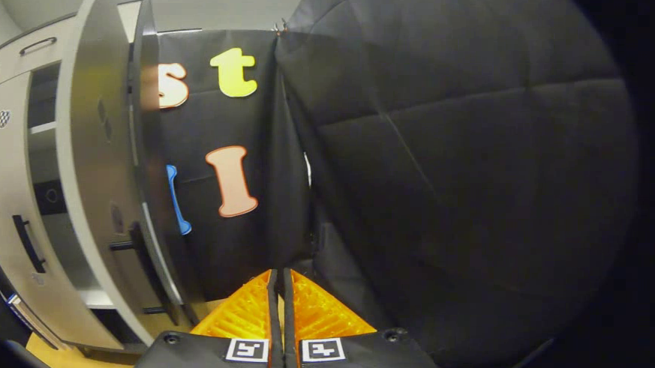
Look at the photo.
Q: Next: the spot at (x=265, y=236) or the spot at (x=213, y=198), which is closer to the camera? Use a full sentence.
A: Comparing how far the spot at (x=265, y=236) and the spot at (x=213, y=198) are from the camera, the nearer is the spot at (x=213, y=198).
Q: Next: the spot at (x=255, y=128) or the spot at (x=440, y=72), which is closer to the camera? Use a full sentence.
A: Comparing how far the spot at (x=255, y=128) and the spot at (x=440, y=72) are from the camera, the nearer is the spot at (x=440, y=72).
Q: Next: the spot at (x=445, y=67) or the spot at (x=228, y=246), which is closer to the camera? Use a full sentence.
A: Comparing how far the spot at (x=445, y=67) and the spot at (x=228, y=246) are from the camera, the nearer is the spot at (x=445, y=67).
